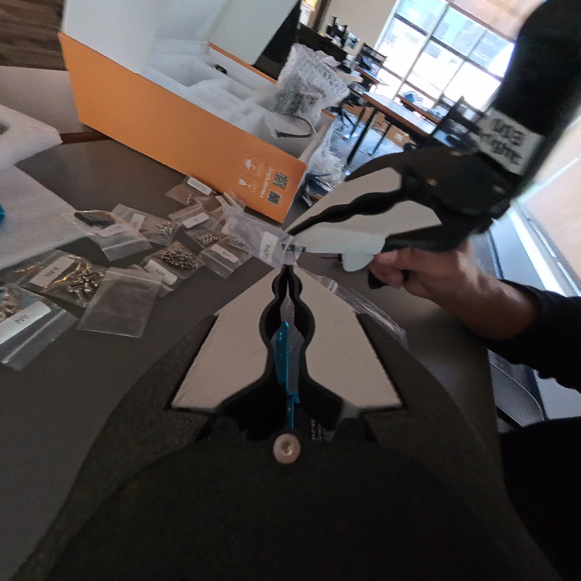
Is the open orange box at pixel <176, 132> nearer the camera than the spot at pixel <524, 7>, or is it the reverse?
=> open orange box at pixel <176, 132>
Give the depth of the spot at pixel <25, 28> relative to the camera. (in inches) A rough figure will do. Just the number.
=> 76
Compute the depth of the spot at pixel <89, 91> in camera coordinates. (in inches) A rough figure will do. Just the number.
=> 11
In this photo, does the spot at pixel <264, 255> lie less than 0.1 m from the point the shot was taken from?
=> no
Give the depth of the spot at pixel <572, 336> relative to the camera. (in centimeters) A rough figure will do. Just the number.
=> 29
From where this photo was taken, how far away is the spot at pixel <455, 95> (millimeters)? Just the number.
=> 4504
